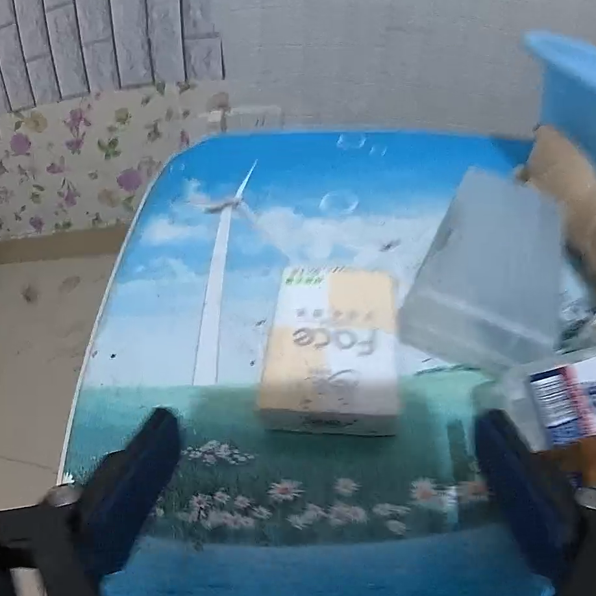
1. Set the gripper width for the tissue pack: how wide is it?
about 45 mm
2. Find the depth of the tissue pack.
about 131 mm
